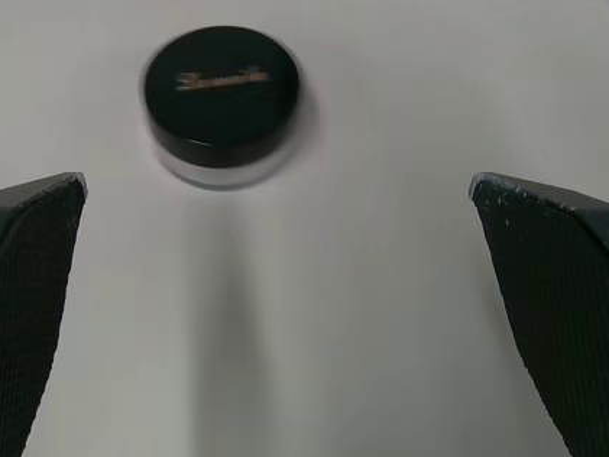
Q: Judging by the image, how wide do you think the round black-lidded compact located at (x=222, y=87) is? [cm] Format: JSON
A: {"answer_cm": 4.9}
